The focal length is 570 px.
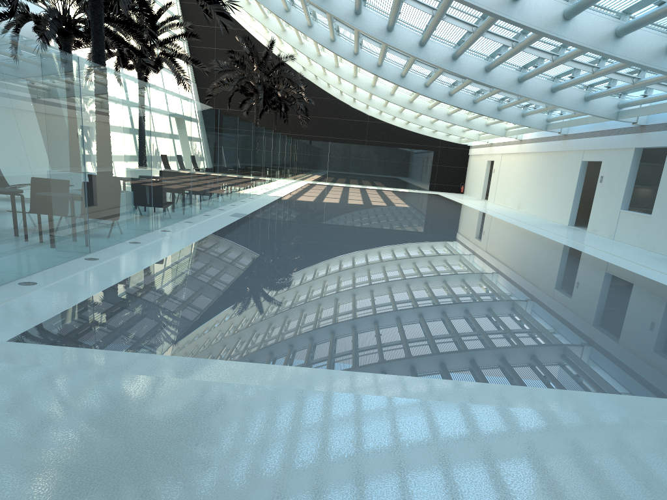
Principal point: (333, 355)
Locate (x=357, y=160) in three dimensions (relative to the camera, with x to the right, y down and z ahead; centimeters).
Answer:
(162, -1327, 3859)

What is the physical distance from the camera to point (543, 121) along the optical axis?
2144cm

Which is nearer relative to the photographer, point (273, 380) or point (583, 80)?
point (273, 380)

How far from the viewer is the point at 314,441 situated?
3.47 meters

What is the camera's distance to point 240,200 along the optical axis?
65.1 ft

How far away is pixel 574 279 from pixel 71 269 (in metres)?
8.13

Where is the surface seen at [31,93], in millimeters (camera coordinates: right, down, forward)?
(-3511, -3051, 6604)

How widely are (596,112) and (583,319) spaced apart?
11.4 meters

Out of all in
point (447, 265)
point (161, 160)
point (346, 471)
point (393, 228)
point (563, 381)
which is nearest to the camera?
point (346, 471)

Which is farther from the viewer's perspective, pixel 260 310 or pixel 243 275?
pixel 243 275

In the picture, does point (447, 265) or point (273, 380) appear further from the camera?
point (447, 265)

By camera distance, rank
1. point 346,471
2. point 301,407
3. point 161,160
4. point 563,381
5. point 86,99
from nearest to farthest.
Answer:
point 346,471, point 301,407, point 563,381, point 86,99, point 161,160

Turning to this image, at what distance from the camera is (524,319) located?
23.0 ft

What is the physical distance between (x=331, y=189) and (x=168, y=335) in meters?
28.4

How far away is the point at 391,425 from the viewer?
3764 millimetres

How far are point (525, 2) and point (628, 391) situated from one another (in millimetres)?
8005

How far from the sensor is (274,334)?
560 cm

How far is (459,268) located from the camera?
1020 cm

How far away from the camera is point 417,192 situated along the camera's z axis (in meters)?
37.8

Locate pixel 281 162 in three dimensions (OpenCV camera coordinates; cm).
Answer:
(-280, -1045, 3071)

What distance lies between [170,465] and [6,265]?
4.64 m

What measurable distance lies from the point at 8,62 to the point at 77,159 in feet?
5.83

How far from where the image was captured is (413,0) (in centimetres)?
1247
